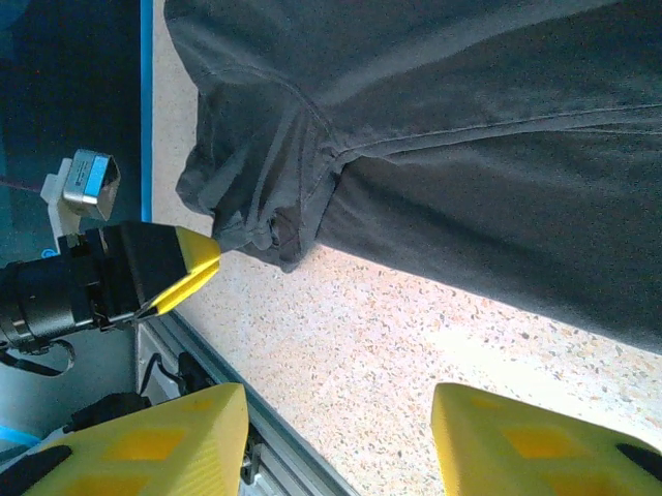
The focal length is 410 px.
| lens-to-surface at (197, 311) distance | 20.9 inches |
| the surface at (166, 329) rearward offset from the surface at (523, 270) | 16.1 inches |
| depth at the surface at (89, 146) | 23.8 inches |
